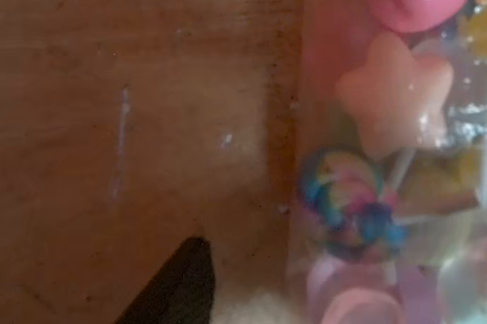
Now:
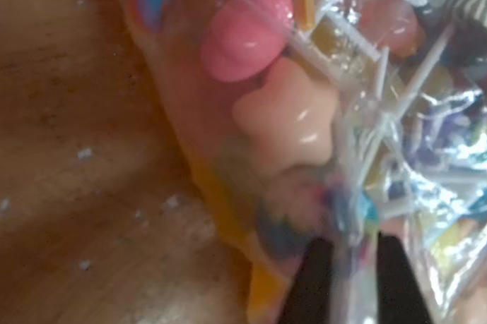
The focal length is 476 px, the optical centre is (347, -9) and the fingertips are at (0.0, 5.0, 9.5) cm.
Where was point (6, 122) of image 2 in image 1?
[237, 64]
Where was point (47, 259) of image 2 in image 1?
[255, 196]
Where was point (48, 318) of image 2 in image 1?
[249, 250]
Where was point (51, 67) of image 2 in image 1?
[277, 20]
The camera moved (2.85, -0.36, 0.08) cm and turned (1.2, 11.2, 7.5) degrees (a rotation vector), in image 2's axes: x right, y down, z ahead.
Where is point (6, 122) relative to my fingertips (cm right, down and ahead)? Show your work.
Same point in image 1: (237, 64)
Lens distortion: small
Corrected for the turn = (237, 64) rotated by (-1.2, -11.2, -7.5) degrees = (145, 101)
Shift in x = 145 - 6 = 139 px
Pixels from centre = 145 - 347 = -202 px
Depth = (focal length · move right - pixels from centre · move ahead) / shift = (476 · 2.85 - (-202) · 0.08) / 139 = (1356.6 - (-16.16)) / 139 = 1372.76 / 139 = 9.9 cm
Right of the camera ≈ -7.2 cm
Down from the camera ≈ 2.6 cm
Offset = (right, down, depth) - fingertips = (-7.2, 2.6, 9.9) - (0.0, 5.0, 9.5) = (-7.2, -2.4, 0.4) cm
If I closed now, would that point be between the fingertips? no
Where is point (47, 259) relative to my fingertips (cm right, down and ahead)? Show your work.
Same point in image 1: (255, 196)
Lens distortion: small
Corrected for the turn = (255, 196) rotated by (-1.2, -11.2, -7.5) degrees = (183, 237)
Shift in x = 183 - 47 = 136 px
Pixels from centre = 183 - 347 = -164 px
Depth = (focal length · move right - pixels from centre · move ahead) / shift = (476 · 2.85 - (-164) · 0.08) / 136 = (1356.6 - (-13.12)) / 136 = 1369.72 / 136 = 10.1 cm
Right of the camera ≈ -6.4 cm
Down from the camera ≈ 5.4 cm
Offset = (right, down, depth) - fingertips = (-6.4, 5.4, 10.1) - (0.0, 5.0, 9.5) = (-6.4, 0.4, 0.6) cm
If I closed now, would that point be between the fingertips? no
